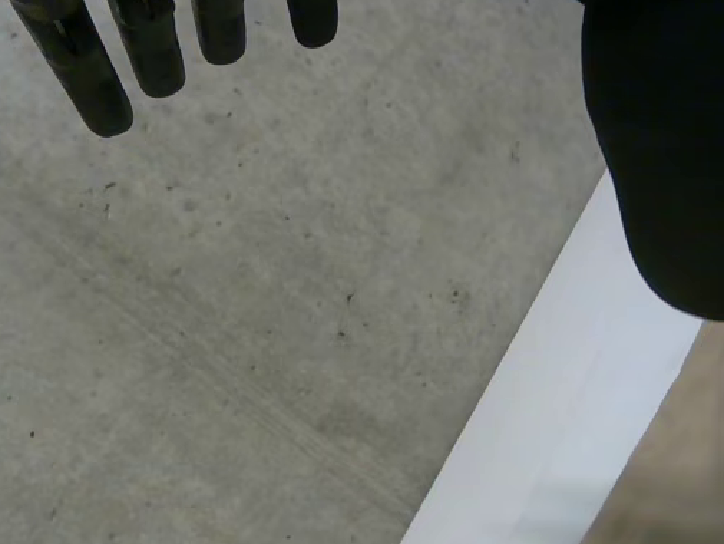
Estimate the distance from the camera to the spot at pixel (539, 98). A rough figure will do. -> Roughly 733 mm
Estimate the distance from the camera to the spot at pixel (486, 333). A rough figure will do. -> Roughly 609 mm
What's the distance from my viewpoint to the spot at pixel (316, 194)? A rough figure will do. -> Roughly 602 mm
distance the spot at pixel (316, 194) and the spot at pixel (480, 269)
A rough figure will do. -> Roughly 199 mm
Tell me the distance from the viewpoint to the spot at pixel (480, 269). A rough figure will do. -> Roughly 631 mm
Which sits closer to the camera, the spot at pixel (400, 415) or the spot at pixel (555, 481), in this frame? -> The spot at pixel (555, 481)
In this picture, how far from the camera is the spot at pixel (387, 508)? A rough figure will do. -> Roughly 526 mm
